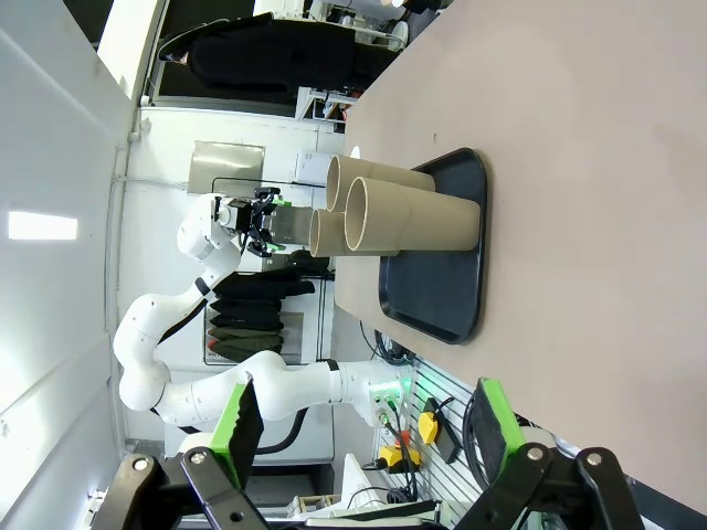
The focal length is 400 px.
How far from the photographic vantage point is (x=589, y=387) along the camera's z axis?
30.4cm

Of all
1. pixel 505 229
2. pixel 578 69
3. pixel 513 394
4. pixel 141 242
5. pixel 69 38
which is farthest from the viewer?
pixel 141 242

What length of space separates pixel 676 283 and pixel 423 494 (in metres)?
0.816

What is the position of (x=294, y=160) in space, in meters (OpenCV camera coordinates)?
(-0.675, -1.271, 4.222)

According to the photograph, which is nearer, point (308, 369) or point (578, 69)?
point (578, 69)

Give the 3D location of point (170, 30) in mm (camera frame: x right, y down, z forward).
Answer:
(-2277, -3029, 3891)

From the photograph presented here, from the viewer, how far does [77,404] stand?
2.788 meters

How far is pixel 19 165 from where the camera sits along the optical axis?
1.823 m

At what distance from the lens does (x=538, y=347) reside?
0.375 m

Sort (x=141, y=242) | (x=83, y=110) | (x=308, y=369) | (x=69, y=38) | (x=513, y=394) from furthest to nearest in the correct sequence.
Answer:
(x=141, y=242), (x=83, y=110), (x=69, y=38), (x=308, y=369), (x=513, y=394)

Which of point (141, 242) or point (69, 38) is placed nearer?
point (69, 38)

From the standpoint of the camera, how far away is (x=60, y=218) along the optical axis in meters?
2.511

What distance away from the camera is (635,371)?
25.7 centimetres

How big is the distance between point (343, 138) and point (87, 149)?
2708 millimetres

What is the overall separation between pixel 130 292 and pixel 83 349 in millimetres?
1002

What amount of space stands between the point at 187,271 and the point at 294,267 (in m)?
1.167

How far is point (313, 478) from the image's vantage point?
515.2cm

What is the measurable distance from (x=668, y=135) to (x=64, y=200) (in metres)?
3.484

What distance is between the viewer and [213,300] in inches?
152.16

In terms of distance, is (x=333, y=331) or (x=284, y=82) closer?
(x=284, y=82)

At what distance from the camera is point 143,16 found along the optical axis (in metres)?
3.367

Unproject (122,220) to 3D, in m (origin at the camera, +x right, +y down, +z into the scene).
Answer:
(-2.547, -0.617, 3.824)

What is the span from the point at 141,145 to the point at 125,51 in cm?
112.4
